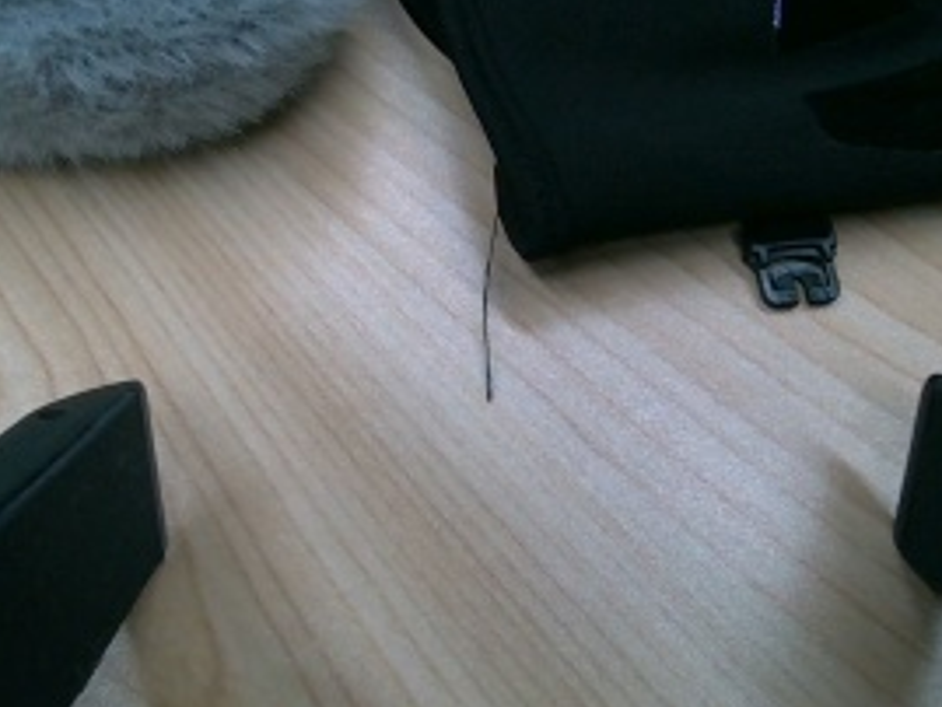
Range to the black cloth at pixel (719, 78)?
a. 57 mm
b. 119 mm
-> b
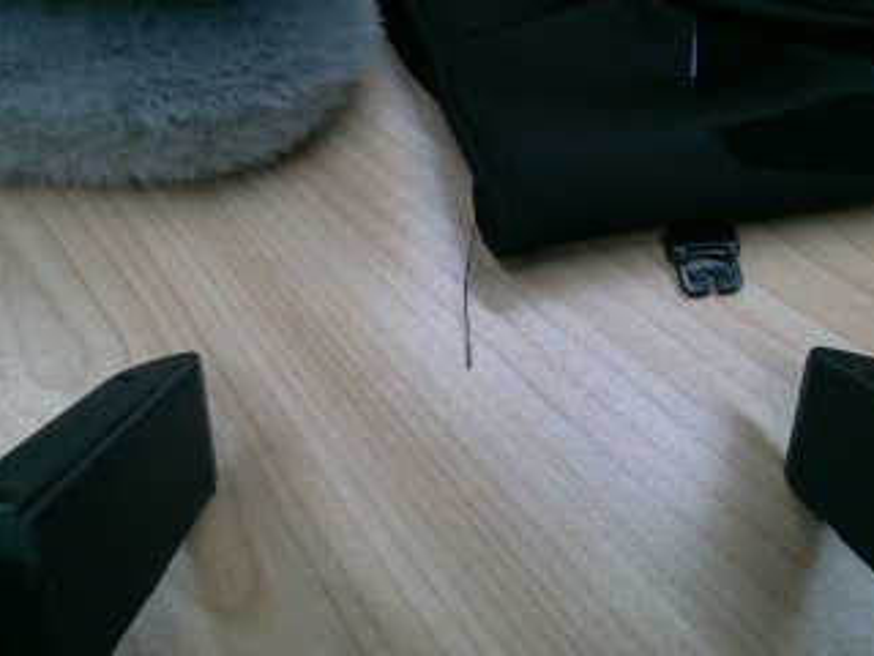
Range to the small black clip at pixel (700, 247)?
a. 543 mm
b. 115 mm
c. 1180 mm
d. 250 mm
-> b
